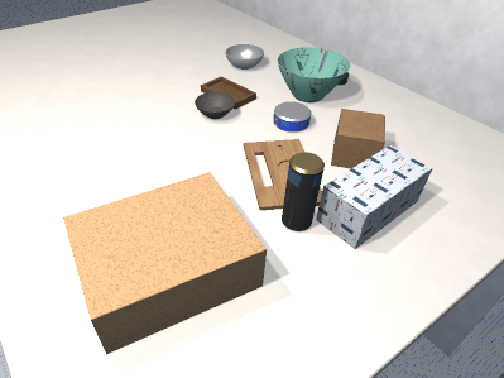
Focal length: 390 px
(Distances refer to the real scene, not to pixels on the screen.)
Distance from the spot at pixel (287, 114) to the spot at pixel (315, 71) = 9.1 inches
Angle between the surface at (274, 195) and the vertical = 90°
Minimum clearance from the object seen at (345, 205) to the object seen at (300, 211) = 0.3 inches
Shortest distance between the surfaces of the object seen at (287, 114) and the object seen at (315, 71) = 1.5 inches
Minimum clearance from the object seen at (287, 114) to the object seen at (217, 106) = 3.7 inches
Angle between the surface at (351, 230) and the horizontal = 90°
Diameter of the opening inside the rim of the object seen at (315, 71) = 6.8 inches
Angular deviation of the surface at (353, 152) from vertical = 0°
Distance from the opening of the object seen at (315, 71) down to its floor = 3.3 inches
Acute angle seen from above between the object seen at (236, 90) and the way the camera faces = 49°
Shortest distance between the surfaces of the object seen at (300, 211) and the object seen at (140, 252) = 3.7 inches
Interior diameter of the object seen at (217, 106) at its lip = 3.6 inches
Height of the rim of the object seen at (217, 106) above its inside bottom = 1.1 inches
